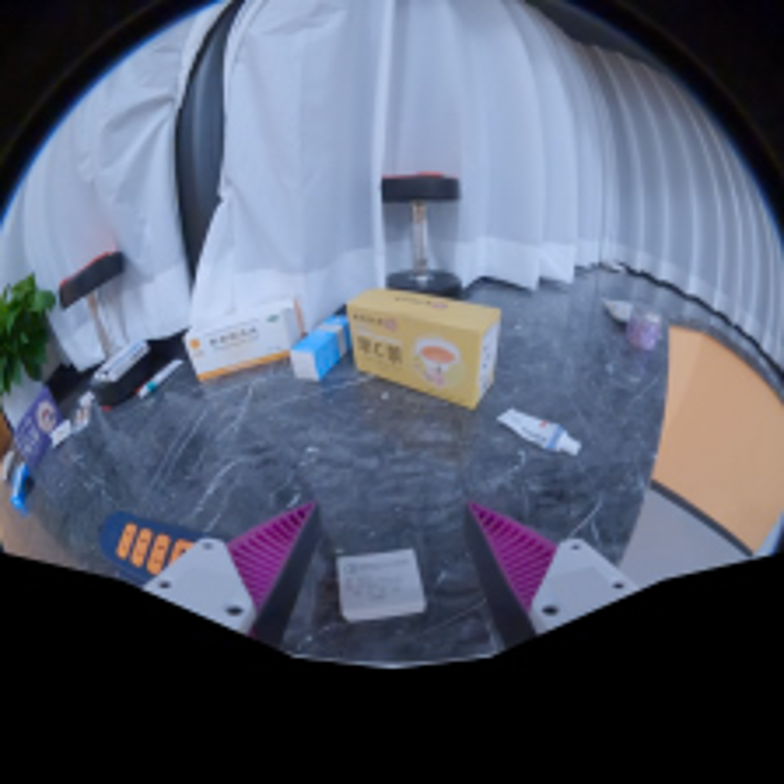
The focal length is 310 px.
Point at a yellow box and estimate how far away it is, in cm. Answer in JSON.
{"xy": [439, 348], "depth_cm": 31.9}
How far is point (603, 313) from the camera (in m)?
0.586
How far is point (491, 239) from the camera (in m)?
0.658
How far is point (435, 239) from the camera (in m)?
0.606
